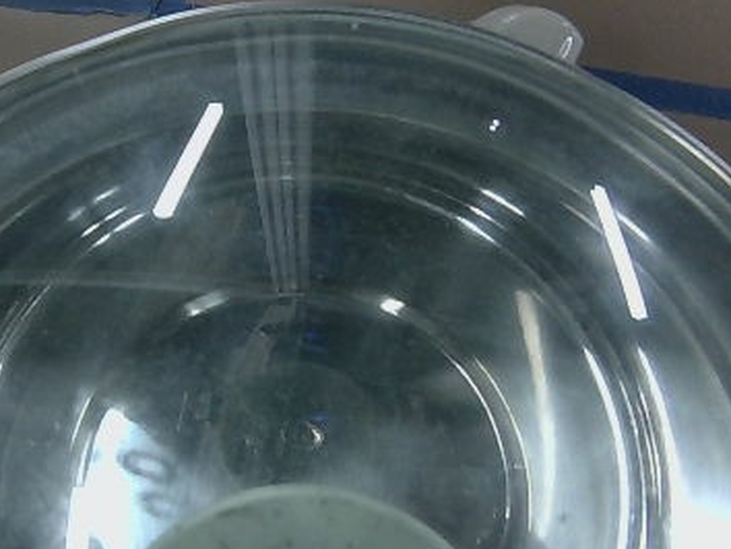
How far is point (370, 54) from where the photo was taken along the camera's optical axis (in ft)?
0.609

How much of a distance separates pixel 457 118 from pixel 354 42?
0.026 meters

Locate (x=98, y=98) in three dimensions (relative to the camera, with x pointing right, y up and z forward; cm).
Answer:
(-5.1, 3.4, 18.1)

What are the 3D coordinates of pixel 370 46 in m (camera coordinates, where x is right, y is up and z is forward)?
(0.001, 0.043, 0.185)

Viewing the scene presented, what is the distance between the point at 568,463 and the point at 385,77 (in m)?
0.115

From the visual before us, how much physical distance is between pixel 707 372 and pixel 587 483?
0.177 feet

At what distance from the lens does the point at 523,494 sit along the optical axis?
10.05 inches

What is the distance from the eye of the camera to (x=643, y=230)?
0.653 feet

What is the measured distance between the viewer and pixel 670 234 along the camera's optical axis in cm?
19.6

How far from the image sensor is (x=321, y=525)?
0.149 m

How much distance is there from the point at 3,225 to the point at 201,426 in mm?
80

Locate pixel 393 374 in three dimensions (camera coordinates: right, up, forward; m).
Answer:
(0.007, -0.026, 0.251)

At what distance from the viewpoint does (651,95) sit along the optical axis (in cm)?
32.4

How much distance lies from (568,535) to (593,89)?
4.85 inches

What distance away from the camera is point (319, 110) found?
0.194 metres

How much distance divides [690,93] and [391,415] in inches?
6.07

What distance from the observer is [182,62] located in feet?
0.596

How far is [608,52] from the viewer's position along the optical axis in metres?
0.323
